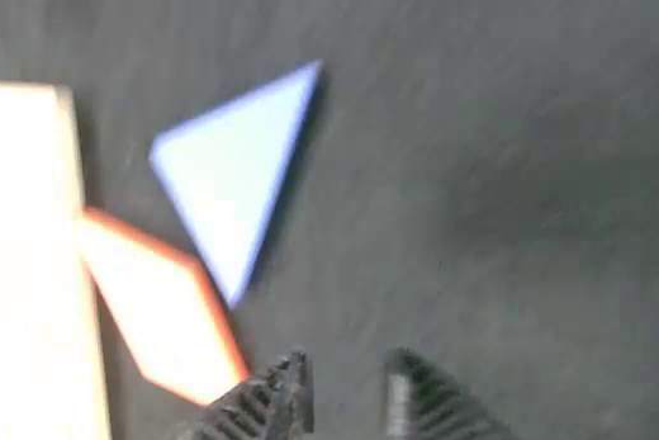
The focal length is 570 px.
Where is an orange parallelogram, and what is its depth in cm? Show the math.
Position in the image: (160, 317)
Endpoints: (114, 323), (206, 275)
Size in the image = sqrt((206 - 114)^2 + (323 - 275)^2) = 104 px
Real size: about 3.1 cm
Distance from the camera = focal length * real size / size in the image = 570 * 3.1 / 104 = 17.0 cm
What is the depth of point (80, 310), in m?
0.162
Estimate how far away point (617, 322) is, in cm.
16.1
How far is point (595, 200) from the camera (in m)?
0.151
